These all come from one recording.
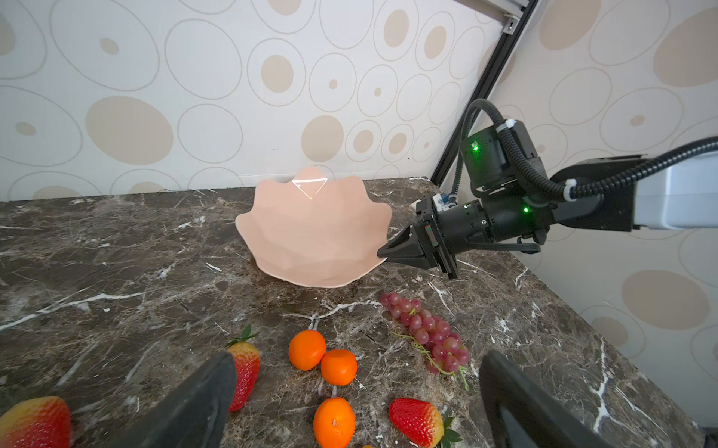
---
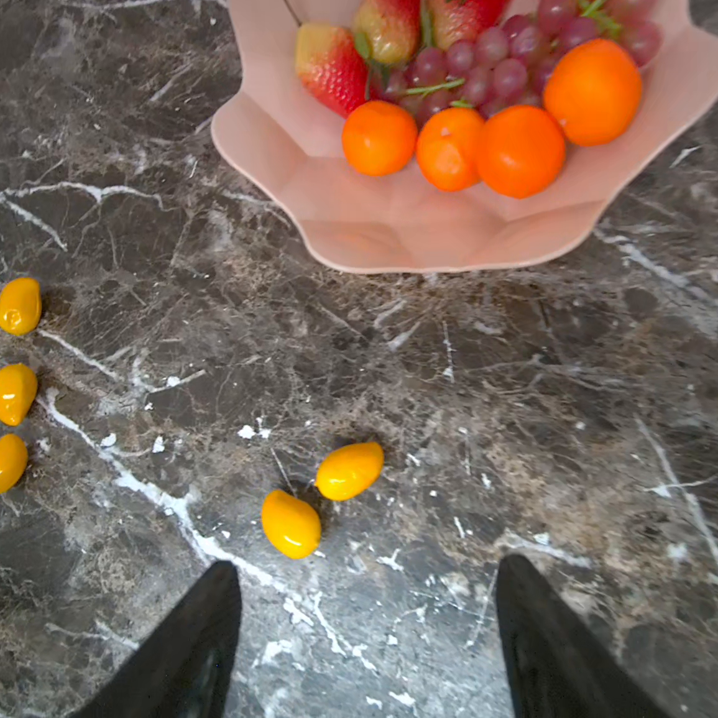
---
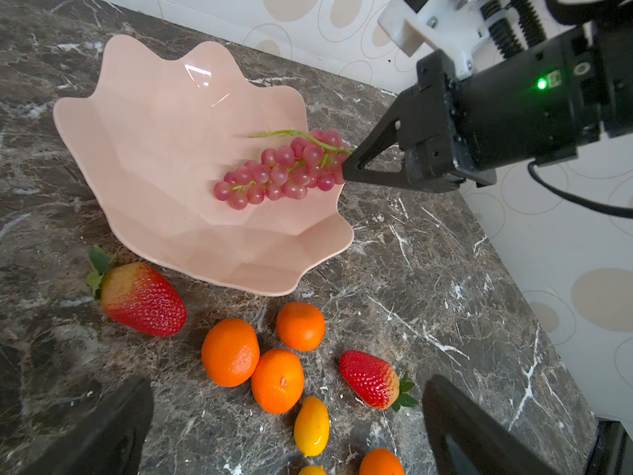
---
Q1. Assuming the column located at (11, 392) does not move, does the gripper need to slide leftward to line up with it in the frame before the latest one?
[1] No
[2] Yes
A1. [2] Yes

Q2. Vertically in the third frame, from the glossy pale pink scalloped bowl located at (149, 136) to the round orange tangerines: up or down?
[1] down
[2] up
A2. [1] down

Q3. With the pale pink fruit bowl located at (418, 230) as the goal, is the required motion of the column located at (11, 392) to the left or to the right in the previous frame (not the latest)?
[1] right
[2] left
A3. [1] right

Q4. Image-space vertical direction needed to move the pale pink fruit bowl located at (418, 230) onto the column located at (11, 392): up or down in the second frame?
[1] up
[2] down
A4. [2] down

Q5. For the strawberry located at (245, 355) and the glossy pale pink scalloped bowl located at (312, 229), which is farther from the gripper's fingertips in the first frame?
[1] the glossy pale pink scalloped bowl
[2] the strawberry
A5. [1] the glossy pale pink scalloped bowl

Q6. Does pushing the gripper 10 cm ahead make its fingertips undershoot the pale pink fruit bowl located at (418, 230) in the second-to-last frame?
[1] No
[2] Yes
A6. [2] Yes

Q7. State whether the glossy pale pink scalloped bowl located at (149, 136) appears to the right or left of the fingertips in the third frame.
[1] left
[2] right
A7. [1] left

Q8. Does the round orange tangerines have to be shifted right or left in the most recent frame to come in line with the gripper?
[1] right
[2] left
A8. [1] right

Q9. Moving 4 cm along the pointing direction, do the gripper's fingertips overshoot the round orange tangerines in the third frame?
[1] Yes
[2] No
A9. [2] No

